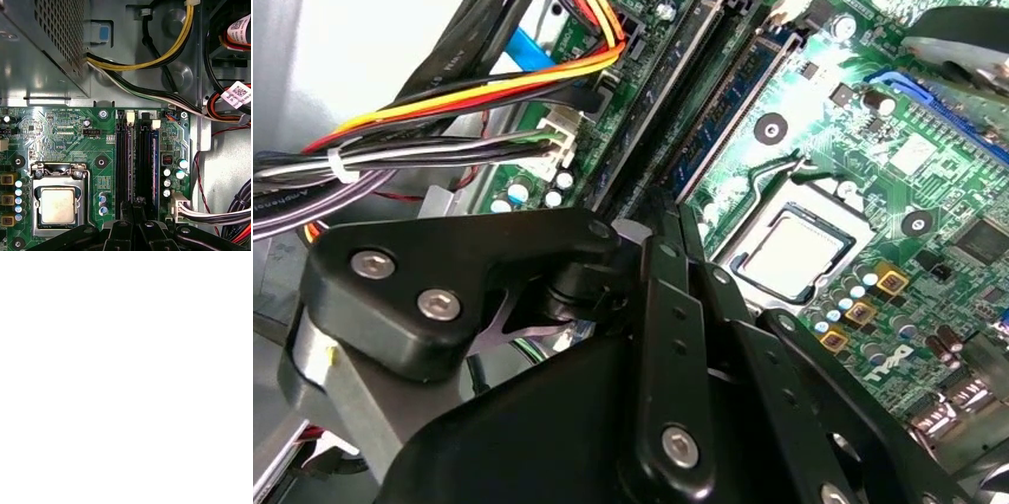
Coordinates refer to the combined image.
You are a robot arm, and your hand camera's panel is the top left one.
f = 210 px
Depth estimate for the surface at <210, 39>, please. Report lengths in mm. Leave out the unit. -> 186
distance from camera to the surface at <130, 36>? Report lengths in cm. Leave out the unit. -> 19.9
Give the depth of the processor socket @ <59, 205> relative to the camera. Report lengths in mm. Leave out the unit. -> 179
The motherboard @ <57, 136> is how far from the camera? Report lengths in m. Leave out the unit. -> 0.185
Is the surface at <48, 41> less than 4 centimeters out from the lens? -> no
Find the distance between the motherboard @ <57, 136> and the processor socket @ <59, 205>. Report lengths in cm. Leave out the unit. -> 6.1
